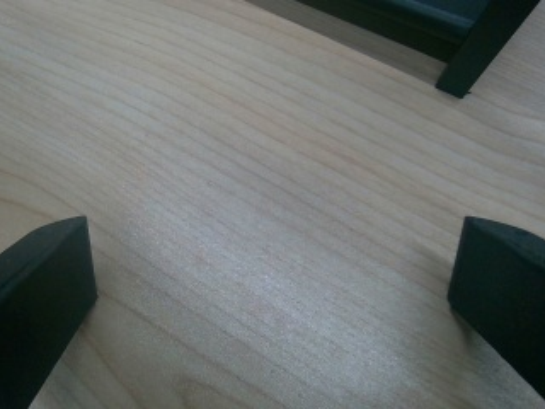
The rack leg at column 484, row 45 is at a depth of 0.087 metres.
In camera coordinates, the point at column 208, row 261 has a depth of 0.072 metres.
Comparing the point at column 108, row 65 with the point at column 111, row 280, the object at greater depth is the point at column 108, row 65.
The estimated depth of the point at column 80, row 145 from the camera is 0.081 metres.
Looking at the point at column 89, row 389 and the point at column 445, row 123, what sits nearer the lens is the point at column 89, row 389.
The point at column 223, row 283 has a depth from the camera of 0.070 metres.
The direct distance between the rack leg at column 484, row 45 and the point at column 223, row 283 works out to 0.077 metres.
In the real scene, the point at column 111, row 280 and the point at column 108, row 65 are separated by 0.058 metres, point to point.
